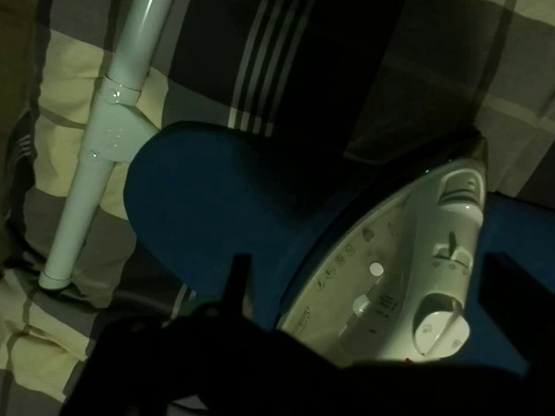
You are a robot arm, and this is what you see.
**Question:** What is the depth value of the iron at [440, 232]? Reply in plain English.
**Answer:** About 24.4 cm from the camera.

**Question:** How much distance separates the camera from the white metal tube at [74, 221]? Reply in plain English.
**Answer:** Approximately 41.1 cm.

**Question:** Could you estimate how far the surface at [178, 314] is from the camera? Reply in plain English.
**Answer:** Around 40.8 cm.

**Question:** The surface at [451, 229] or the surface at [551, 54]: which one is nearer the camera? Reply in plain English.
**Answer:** The surface at [451, 229] is closer.

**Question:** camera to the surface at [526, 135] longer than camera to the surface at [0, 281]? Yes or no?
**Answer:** no

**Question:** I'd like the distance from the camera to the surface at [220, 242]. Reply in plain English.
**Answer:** It's roughly 36.8 cm from the lens.

